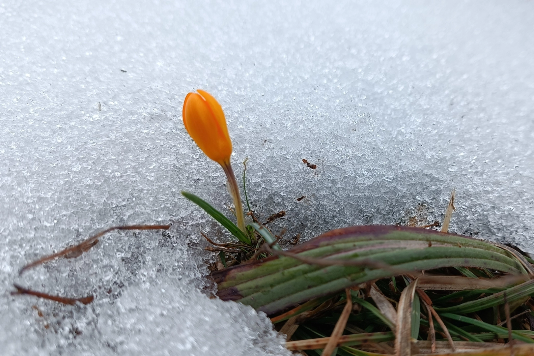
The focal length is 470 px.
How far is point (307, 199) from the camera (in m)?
0.227
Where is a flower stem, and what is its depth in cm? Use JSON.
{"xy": [235, 195], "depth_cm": 18.8}
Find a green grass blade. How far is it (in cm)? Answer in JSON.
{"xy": [218, 217], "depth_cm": 18.5}
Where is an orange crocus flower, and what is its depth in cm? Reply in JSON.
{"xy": [212, 138], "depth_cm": 17.0}
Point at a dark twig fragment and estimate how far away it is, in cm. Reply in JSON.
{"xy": [90, 244], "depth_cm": 18.1}
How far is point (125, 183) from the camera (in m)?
0.203
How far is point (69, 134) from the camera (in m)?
0.217
